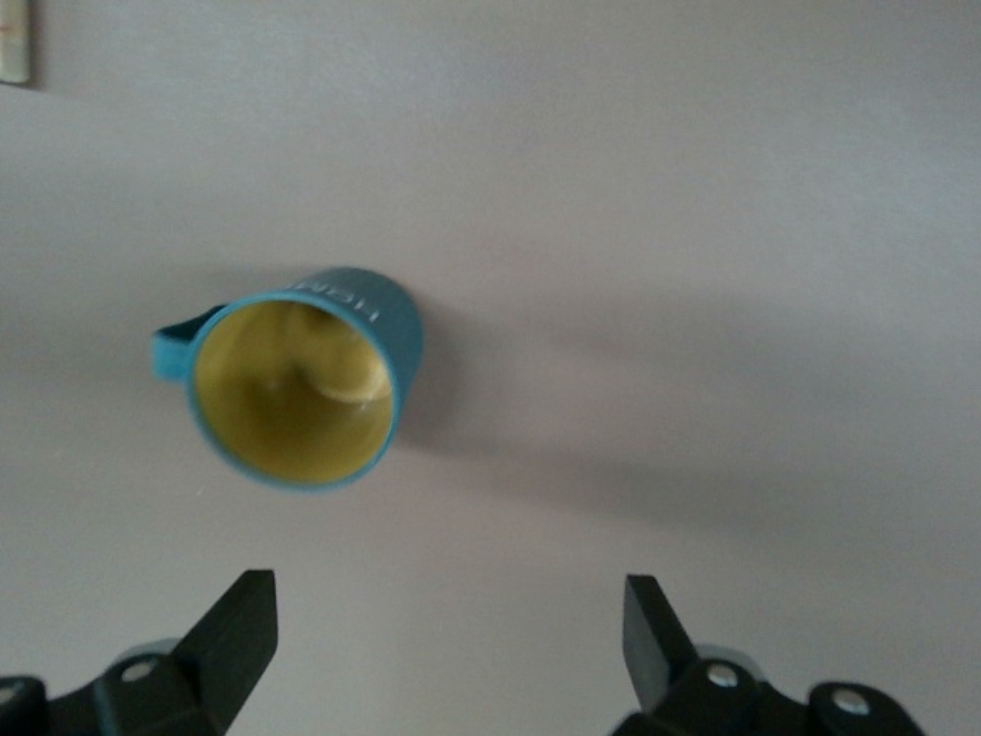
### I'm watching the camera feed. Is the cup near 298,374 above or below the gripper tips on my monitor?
Above

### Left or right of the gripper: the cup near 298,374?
Left

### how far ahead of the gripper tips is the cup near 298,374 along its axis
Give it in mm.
Approx. 163 millimetres

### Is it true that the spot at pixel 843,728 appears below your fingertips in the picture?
Yes

